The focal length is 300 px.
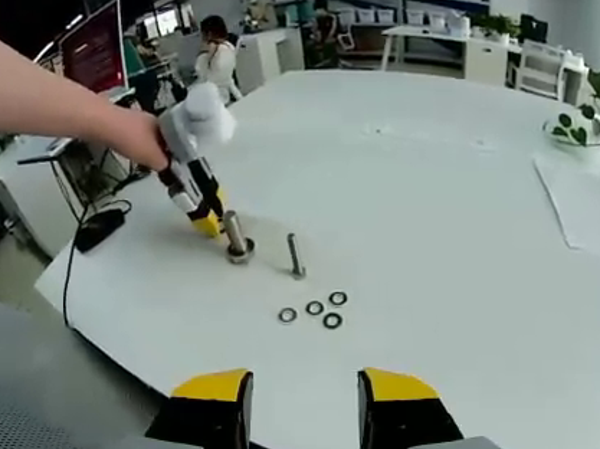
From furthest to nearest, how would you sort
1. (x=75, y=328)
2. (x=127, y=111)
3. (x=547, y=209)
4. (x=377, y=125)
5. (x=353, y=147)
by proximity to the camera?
(x=377, y=125) > (x=353, y=147) > (x=547, y=209) > (x=75, y=328) > (x=127, y=111)

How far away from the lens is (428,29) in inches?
103.08

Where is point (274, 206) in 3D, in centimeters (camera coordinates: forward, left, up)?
(45.6, 3.9, 2.7)

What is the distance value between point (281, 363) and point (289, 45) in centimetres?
436.0

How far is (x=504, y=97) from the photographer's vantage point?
0.749 meters

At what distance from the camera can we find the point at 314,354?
0.269m

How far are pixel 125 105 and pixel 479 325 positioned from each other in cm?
78.0

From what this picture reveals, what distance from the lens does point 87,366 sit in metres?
0.283

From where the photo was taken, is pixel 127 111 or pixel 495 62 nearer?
pixel 127 111

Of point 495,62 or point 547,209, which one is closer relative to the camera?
point 547,209

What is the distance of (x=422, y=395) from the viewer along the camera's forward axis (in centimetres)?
8.2

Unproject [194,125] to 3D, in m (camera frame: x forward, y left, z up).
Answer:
(0.302, 0.112, 0.108)

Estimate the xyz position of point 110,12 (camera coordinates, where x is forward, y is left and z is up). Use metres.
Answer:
(0.491, 0.454, 0.528)

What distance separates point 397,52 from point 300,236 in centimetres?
484.9

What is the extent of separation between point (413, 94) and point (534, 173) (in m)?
0.456

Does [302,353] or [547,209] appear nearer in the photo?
[302,353]

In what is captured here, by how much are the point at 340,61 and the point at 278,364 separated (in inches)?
192.63

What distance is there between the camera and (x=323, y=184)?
48.0cm

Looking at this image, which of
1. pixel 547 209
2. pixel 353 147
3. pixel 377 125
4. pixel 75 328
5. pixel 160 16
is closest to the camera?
pixel 75 328

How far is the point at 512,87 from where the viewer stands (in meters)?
2.312

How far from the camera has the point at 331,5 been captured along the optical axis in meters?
4.582

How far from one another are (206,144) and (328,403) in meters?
0.294

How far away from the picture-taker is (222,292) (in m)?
0.342
